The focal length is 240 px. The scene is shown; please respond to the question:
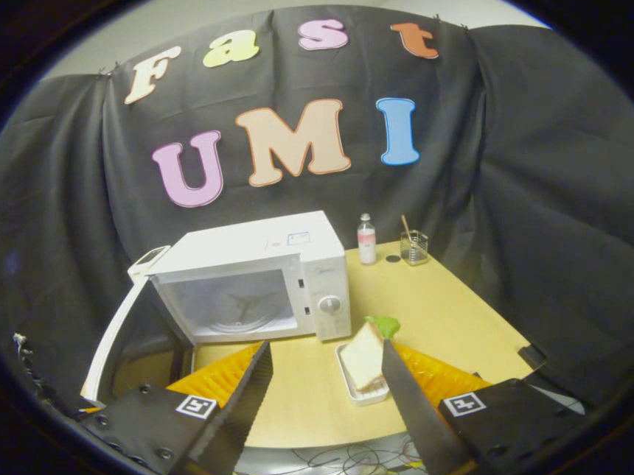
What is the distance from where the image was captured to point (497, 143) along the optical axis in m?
0.676

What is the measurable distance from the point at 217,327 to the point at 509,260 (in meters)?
1.147

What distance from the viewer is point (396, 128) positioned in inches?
28.95

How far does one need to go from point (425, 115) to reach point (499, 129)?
339 millimetres

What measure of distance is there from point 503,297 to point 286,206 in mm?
1109

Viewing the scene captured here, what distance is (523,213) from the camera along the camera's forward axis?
0.666 m

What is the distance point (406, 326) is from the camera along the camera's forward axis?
50.6cm

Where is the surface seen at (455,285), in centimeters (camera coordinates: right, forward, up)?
(42.6, 62.2, -16.3)

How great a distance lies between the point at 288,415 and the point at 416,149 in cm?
98.0

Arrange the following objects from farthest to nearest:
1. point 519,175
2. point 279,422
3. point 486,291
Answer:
point 486,291, point 519,175, point 279,422

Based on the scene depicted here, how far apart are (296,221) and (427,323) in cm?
44.7

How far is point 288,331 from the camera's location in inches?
19.75

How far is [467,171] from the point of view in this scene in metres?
0.824

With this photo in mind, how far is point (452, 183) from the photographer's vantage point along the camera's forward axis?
856mm

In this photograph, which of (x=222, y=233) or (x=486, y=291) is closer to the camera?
(x=222, y=233)

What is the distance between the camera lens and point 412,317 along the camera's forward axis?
531mm

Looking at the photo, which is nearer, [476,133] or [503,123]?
[503,123]

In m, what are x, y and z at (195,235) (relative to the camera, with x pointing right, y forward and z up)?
(-0.351, 0.620, 0.011)

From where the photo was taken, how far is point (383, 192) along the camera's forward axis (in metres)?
0.859

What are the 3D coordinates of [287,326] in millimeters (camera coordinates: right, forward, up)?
(-69, 507, -232)

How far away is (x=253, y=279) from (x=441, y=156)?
0.853 m

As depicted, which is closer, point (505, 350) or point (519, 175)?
point (505, 350)

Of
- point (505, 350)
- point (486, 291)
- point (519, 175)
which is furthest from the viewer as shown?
point (486, 291)
